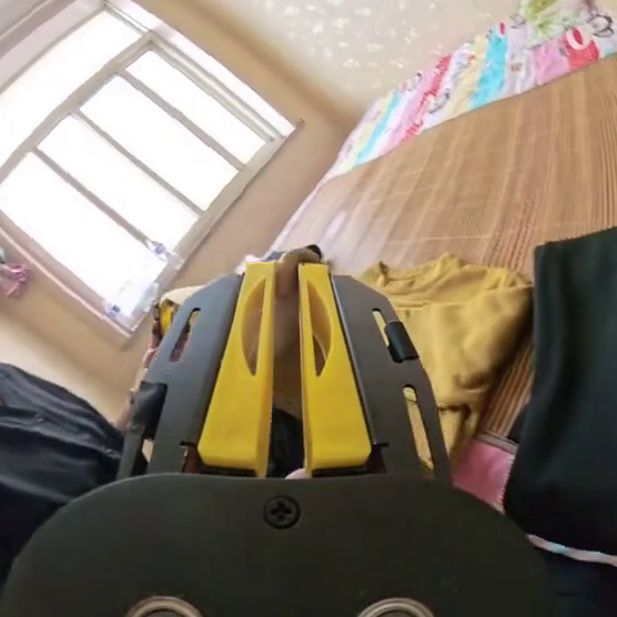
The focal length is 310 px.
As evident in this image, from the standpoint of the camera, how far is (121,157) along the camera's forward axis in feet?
6.17

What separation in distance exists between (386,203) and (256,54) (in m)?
2.09

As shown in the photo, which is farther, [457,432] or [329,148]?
[329,148]

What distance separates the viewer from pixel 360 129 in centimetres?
180.5

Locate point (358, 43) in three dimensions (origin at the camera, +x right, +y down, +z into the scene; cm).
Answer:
(36.6, -168.1, 154.0)

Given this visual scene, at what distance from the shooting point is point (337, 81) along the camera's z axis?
192.2 cm

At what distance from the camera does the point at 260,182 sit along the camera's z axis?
211.3 centimetres

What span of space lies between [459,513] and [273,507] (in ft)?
0.11

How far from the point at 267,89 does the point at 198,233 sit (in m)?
1.28

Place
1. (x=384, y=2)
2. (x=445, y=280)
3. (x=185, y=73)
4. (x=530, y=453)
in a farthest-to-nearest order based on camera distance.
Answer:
(x=185, y=73), (x=384, y=2), (x=445, y=280), (x=530, y=453)

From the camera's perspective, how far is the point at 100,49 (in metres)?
1.69

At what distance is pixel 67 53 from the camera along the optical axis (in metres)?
1.57

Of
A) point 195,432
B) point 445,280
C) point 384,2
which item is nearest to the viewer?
point 195,432

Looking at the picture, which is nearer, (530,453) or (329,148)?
(530,453)

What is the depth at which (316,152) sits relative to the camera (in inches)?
87.44

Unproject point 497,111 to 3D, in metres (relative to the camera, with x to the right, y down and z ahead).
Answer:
(0.581, -0.562, 0.716)

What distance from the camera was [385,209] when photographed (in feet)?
3.10

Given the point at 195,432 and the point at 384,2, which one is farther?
the point at 384,2

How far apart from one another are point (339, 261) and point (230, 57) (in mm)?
2152

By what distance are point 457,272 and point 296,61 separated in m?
2.31

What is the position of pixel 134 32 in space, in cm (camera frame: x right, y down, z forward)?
(-150.2, -239.4, 176.2)

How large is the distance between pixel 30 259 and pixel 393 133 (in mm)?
2353

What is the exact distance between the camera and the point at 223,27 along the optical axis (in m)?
1.84
